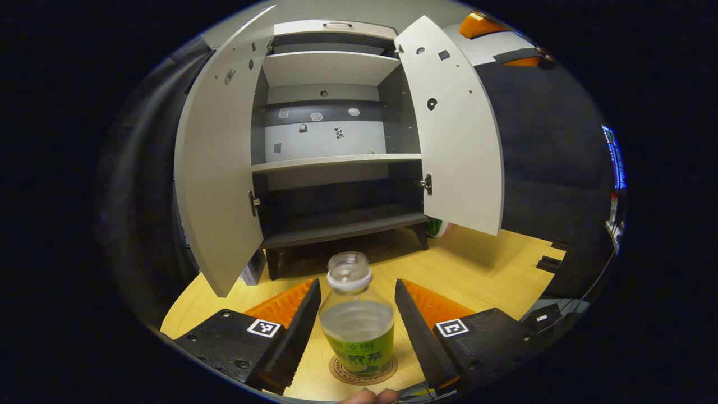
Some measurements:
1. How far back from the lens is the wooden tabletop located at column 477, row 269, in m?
0.364 meters
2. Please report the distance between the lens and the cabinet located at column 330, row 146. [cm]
64.2 centimeters
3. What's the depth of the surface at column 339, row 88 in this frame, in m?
0.608 meters
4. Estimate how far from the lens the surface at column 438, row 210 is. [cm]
43.7 centimeters
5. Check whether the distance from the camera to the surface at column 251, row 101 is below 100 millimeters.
no
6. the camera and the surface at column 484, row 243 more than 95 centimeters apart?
no
